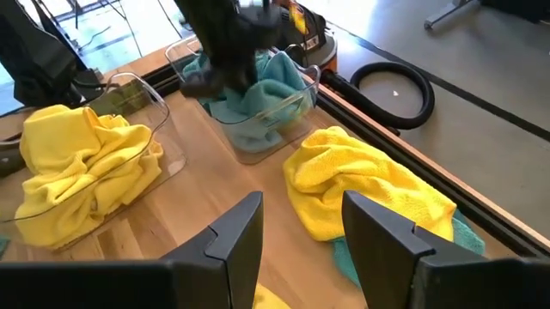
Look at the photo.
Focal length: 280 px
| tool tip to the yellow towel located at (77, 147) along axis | 10 inches |
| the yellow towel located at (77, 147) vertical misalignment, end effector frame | 3 inches down |
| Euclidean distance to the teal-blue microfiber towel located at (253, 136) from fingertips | 12 inches |
